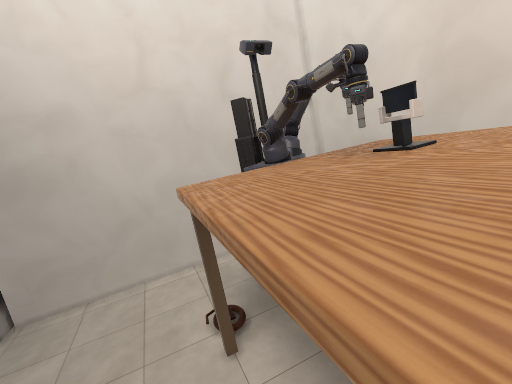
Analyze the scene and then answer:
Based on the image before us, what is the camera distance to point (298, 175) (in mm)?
796

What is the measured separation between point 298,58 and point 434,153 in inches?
81.90

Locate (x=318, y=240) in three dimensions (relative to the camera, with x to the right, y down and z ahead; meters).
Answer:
(0.070, 0.055, 0.296)

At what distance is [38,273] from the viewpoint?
6.018ft

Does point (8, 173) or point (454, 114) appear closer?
point (454, 114)

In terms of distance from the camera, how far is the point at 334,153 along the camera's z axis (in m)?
1.254

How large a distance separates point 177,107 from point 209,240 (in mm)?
1375

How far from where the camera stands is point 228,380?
1.077m

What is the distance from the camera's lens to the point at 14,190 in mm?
1740

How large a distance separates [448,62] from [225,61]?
5.114 ft

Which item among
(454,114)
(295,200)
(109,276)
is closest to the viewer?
(295,200)

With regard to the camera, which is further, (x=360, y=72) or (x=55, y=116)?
(x=55, y=116)

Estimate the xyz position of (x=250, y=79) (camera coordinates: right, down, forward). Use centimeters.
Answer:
(-4.8, -98.2, 228.9)

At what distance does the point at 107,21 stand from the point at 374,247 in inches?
92.08

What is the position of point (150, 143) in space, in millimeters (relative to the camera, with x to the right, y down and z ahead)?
(-817, -376, 2031)

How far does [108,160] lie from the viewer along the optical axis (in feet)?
6.341

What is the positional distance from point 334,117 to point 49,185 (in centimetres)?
226.7

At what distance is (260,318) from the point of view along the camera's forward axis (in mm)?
1418

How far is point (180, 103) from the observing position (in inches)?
82.16

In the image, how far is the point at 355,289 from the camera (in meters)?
0.195

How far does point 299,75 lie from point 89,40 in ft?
5.559

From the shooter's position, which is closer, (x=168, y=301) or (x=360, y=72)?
(x=360, y=72)

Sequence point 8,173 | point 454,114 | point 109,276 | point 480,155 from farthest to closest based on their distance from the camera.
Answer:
point 109,276 → point 8,173 → point 454,114 → point 480,155
